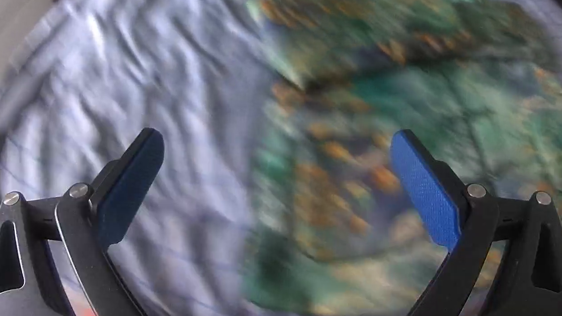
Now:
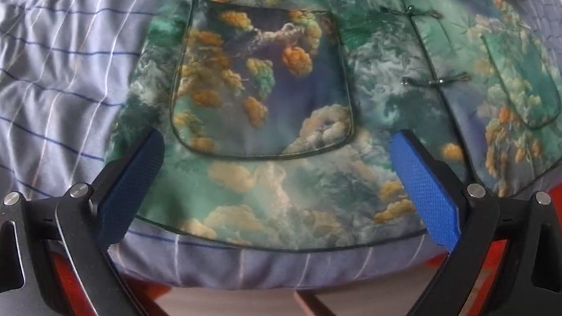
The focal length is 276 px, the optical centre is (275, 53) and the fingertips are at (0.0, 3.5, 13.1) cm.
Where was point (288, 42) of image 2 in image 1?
[377, 166]
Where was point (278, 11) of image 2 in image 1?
[365, 138]
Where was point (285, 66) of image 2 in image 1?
[376, 186]
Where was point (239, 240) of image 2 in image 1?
[352, 314]
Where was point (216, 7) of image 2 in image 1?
[318, 142]
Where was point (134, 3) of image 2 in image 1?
[238, 136]
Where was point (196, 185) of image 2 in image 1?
[319, 283]
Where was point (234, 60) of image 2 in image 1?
[339, 188]
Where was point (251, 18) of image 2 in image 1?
[346, 147]
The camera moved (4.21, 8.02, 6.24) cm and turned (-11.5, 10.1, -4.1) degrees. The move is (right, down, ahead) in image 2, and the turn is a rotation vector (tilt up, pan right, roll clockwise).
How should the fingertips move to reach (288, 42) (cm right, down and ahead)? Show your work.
Same point in image 1: (377, 166)
Lens distortion: too large to triangulate
Depth by eye ~ 23.2 cm
Right of the camera = (x - centre x) * depth / focal length = (288 - 275) * 23.2 / 276 = 1.1 cm
Down from the camera = (y - centre y) * depth / focal length = (42 - 53) * 23.2 / 276 = -0.9 cm
From the fingertips = (right, down, depth) - fingertips = (1.1, -0.9, 23.2) - (0.0, 3.5, 13.1) = (1.1, -4.4, 10.1) cm
Between the fingers? no
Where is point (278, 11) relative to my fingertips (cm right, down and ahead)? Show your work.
Same point in image 1: (365, 138)
Lens distortion: too large to triangulate
Depth by eye ~ 25.0 cm
Right of the camera = (x - centre x) * depth / focal length = (278 - 275) * 25.0 / 276 = 0.3 cm
Down from the camera = (y - centre y) * depth / focal length = (11 - 53) * 25.0 / 276 = -3.8 cm
From the fingertips = (right, down, depth) - fingertips = (0.3, -3.8, 25.0) - (0.0, 3.5, 13.1) = (0.3, -7.3, 11.9) cm
Between the fingers? no
